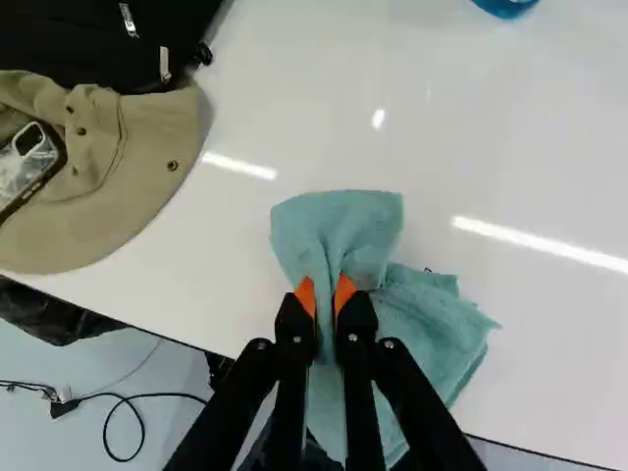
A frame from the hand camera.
**Distance from the spot at x=468, y=80 to the tan hat near x=146, y=167? (Unit: mm)**
It's about 374 millimetres.

**Distance from the spot at x=325, y=180 to the spot at x=82, y=348? (Unit: mm)**
It's about 1410 millimetres.

**Distance from the spot at x=507, y=429 to the spot at x=527, y=38? (Unit: mm)**
It's about 419 millimetres.

**Distance from the spot at x=280, y=247 to the spot at x=420, y=222? (Unit: mm)**
It's about 142 millimetres.

